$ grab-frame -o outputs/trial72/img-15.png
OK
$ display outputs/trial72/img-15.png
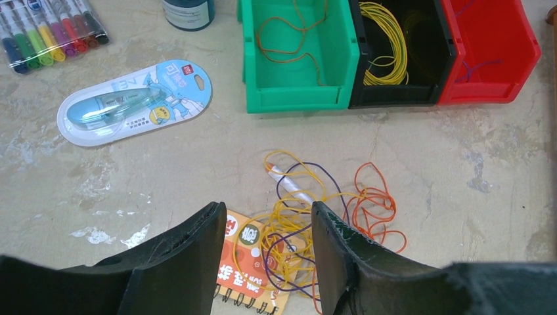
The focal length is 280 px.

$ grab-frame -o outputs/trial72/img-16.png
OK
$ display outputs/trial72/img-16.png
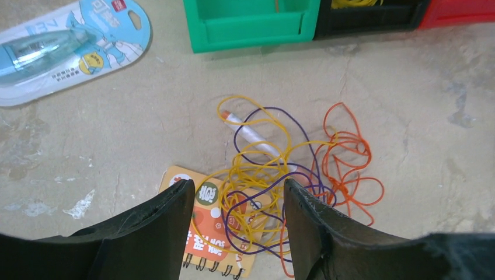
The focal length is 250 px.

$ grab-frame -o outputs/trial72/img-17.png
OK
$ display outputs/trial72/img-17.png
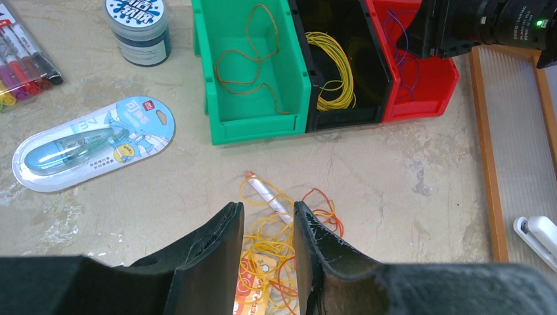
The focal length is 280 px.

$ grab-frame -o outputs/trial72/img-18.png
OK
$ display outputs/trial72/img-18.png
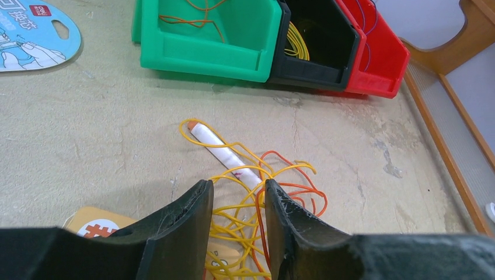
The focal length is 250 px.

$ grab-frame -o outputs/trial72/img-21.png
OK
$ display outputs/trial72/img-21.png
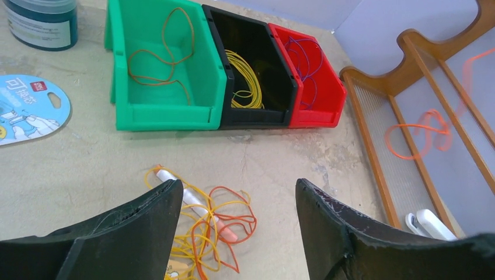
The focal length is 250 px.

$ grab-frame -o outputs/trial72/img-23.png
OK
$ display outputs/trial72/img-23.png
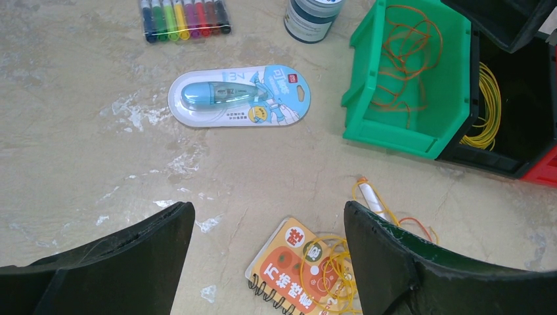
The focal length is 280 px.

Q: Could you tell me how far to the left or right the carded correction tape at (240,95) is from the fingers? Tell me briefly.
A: 4.1 centimetres left, more or less.
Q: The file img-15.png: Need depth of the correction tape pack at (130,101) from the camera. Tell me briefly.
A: Close to 30.7 centimetres.
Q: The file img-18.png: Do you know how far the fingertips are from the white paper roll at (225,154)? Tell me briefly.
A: 6.6 centimetres, roughly.
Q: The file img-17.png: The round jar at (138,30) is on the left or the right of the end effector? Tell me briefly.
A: Left!
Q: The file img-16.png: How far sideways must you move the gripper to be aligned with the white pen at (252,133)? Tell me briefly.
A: That's 0.9 centimetres right.
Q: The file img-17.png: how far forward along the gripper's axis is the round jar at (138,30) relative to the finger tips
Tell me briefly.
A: 23.1 centimetres or so.
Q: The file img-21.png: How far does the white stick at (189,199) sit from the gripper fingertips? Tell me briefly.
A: Something like 15.3 centimetres.
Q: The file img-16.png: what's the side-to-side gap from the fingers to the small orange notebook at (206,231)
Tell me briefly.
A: That's 3.3 centimetres left.
